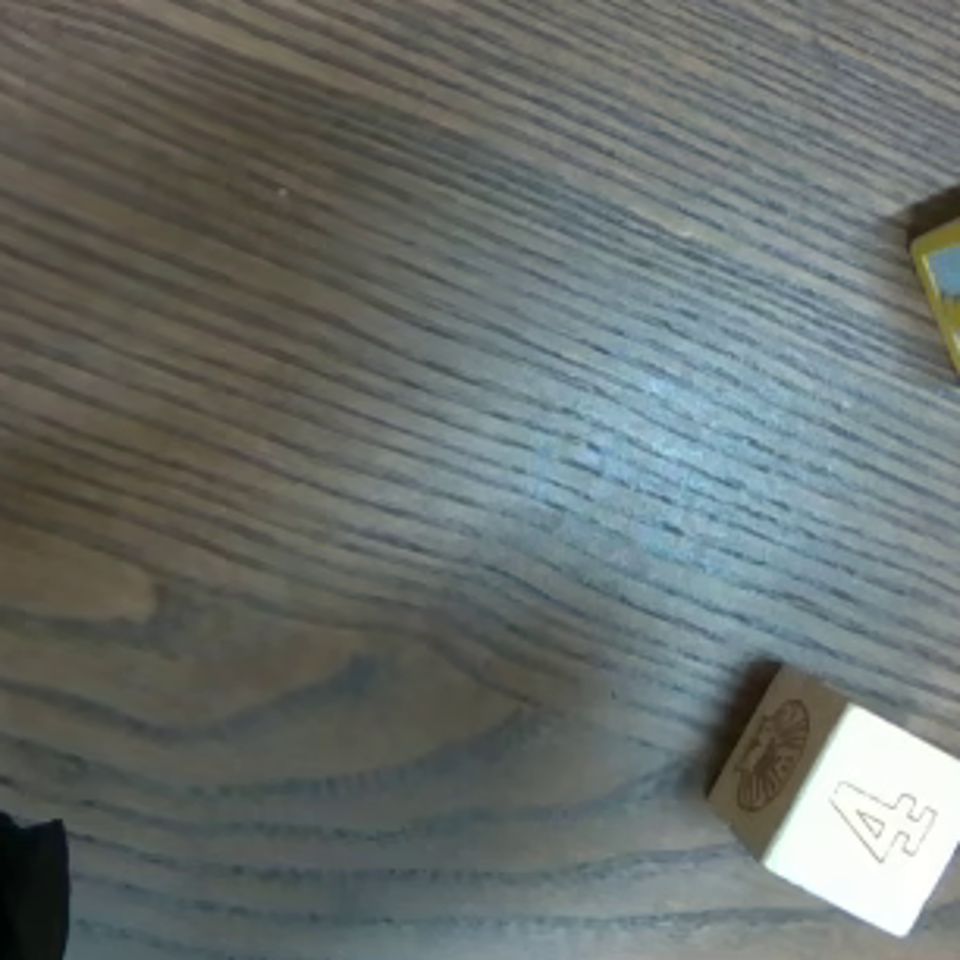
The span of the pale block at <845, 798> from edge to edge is 3.8 cm.
